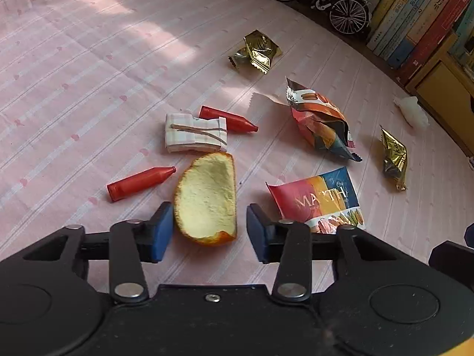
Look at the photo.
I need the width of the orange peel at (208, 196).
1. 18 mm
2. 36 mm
2. 36 mm
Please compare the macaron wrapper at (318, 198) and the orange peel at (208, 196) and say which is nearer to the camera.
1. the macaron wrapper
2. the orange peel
2. the orange peel
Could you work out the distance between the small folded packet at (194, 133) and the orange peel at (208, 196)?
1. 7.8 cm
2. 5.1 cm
2. 5.1 cm
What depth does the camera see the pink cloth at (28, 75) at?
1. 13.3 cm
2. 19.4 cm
2. 19.4 cm
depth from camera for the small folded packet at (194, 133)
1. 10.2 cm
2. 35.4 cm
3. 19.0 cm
3. 19.0 cm
